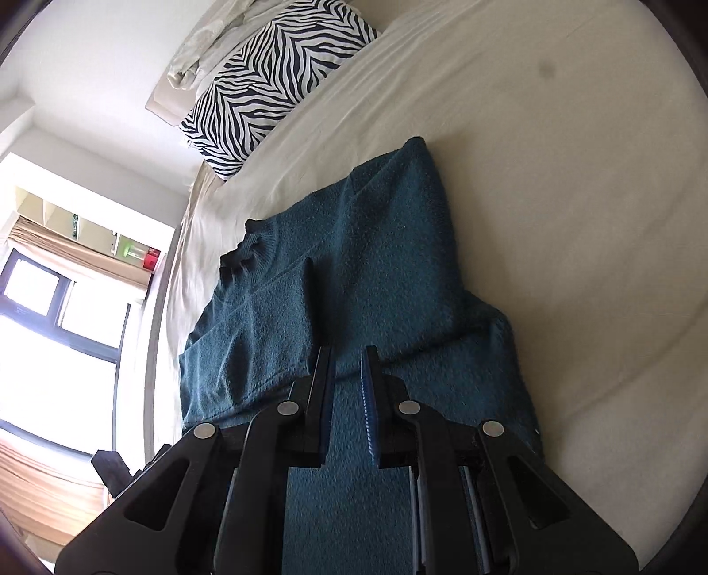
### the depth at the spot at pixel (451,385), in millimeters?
Maybe 129 millimeters.

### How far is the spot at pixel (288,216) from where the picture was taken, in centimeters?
Around 30.3 centimeters.

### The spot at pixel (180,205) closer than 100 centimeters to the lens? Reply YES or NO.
NO

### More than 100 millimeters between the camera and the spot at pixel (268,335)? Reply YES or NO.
YES

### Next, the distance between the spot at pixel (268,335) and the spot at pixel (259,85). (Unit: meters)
0.600 meters or so.

